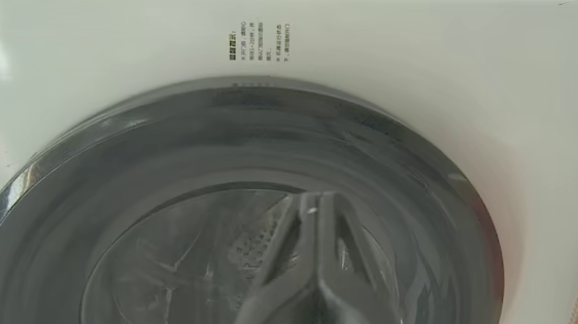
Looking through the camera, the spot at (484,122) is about 45.8 cm away.
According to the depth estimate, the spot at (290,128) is 41.6 cm from the camera.
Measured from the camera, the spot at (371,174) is 43.9 cm away.
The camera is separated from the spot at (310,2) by 41.6 cm.
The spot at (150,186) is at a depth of 43.3 cm.
